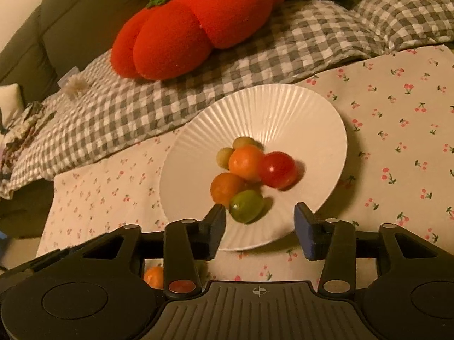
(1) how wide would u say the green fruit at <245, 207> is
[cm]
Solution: 3.2 cm
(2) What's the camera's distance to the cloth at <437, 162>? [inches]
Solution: 8.6 in
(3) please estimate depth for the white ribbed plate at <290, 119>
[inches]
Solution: 11.9 in
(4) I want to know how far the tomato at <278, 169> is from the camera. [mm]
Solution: 241 mm
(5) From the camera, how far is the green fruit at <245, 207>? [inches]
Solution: 9.0 in
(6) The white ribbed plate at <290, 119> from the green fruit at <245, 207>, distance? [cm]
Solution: 12.2 cm
